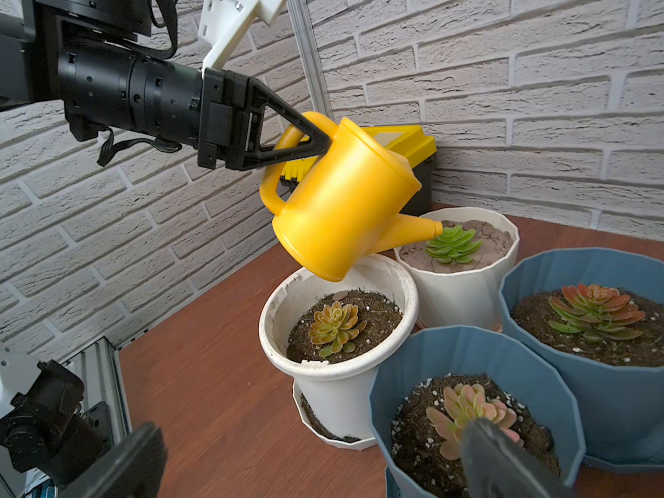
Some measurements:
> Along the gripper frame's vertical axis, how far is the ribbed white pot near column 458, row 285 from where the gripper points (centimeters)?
8.6 down
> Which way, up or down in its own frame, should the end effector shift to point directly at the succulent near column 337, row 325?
down
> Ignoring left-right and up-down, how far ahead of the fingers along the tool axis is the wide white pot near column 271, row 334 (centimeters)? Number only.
20.4
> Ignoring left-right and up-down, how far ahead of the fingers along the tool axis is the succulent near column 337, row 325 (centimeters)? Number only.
21.2
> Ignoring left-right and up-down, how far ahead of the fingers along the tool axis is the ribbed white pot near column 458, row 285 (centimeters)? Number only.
23.2
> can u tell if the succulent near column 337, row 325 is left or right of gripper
right
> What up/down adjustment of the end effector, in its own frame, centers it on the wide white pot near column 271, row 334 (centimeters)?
12.7 down
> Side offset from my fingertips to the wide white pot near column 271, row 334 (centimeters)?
4.9 to the left
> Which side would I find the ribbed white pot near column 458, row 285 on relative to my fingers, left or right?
right
